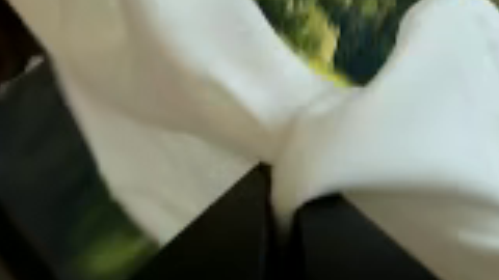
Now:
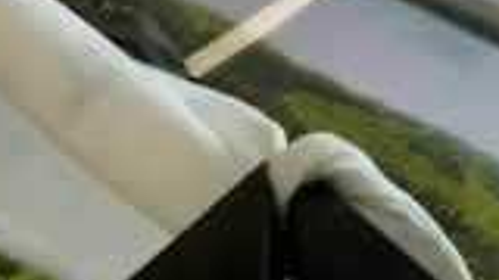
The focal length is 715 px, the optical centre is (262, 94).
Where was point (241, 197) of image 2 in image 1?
on the gripper
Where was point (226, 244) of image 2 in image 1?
on the gripper
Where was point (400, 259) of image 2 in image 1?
on the gripper
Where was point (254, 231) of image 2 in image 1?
on the gripper
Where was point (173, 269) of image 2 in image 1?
on the gripper
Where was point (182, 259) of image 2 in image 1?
on the gripper
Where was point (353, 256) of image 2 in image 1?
on the gripper
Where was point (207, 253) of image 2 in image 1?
on the gripper
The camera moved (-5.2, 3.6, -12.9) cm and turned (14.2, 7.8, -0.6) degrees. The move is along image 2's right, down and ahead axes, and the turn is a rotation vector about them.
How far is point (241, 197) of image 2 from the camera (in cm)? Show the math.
In image 1: it moves with the camera, so can't triangulate
Depth ≈ 14.4 cm
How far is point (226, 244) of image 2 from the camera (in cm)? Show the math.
In image 1: it moves with the camera, so can't triangulate
Depth ≈ 12.1 cm
